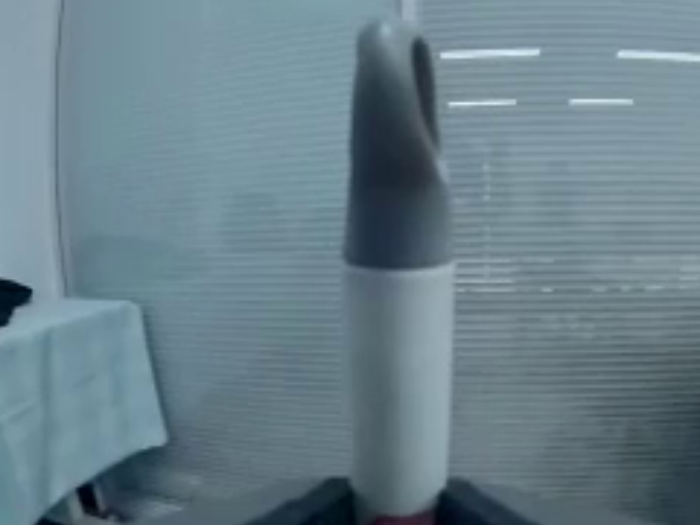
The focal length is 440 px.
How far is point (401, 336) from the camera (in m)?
0.085
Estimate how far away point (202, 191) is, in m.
1.065
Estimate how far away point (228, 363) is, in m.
1.116
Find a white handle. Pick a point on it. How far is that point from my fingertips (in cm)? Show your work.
Where the fingertips would meet: pixel (376, 470), depth ≈ 10.7 cm
White handle: pixel (395, 354), depth ≈ 8.6 cm
Ahead = object depth − fingertip depth = 8.6 − 10.7 = -2.1 cm
Right of the fingertips ≈ 0.5 cm
Down from the fingertips ≈ -3.5 cm
Straight-line distance = √(ahead² + right² + down²) = √((-2.1)² + 0.5² + (-3.5)²) = 4.1 cm
